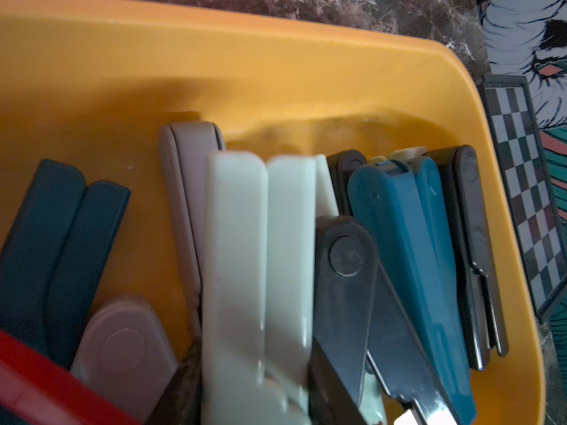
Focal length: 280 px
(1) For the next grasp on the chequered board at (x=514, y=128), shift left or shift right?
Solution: I'd say right.
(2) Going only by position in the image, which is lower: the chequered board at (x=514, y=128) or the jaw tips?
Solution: In the image, the jaw tips appear lower than the chequered board at (x=514, y=128).
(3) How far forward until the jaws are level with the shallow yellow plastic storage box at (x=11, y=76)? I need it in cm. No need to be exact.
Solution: Approximately 3 centimetres.
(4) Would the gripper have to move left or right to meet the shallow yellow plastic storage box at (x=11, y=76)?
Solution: Should be left.
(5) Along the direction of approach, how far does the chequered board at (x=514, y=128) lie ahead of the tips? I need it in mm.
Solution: I'd say 252 millimetres.
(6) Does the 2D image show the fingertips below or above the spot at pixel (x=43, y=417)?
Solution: In the 2D image, the fingertips are above the spot at pixel (x=43, y=417).
